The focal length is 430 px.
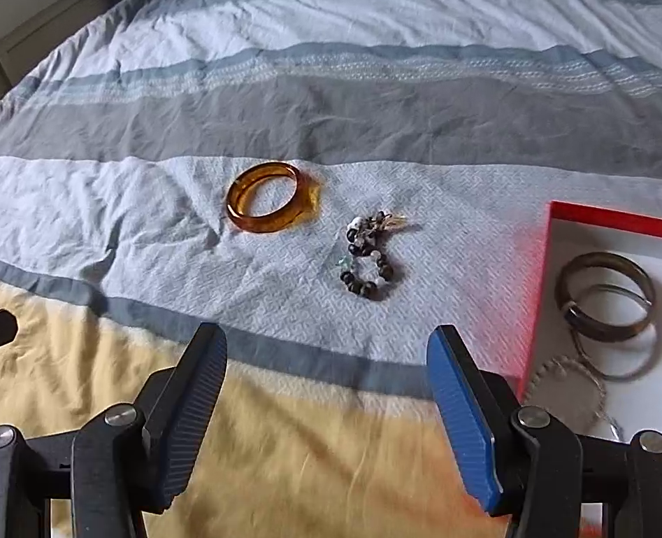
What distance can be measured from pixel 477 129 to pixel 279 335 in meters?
0.260

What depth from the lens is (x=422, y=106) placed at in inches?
16.33

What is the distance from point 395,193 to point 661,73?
42.1cm

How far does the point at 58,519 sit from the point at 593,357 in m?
0.364

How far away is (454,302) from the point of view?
27.5cm

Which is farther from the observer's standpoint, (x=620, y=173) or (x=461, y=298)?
(x=620, y=173)

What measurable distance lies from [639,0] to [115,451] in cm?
103.0

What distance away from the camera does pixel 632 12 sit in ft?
1.786

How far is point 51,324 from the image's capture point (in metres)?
0.323

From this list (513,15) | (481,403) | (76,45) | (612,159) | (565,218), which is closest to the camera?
(481,403)

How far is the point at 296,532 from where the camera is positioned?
204mm

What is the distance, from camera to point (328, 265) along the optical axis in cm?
31.8

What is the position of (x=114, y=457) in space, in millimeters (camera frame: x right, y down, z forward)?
(-39, 35, 66)

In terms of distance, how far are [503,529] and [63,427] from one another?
0.960 ft

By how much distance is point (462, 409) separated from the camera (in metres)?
0.087

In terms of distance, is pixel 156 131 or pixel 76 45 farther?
pixel 76 45

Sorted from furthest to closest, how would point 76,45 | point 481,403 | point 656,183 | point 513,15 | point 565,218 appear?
point 76,45 > point 513,15 > point 656,183 > point 565,218 > point 481,403

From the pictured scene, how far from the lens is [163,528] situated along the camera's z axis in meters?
0.208

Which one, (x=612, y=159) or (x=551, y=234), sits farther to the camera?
(x=612, y=159)

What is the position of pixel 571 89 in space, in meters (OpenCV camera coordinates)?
(0.267, -0.190, 0.391)

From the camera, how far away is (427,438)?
0.229 m

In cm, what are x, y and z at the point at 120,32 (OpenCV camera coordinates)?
(-55.4, -60.2, 90.2)

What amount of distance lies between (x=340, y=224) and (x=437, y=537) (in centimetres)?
23.8
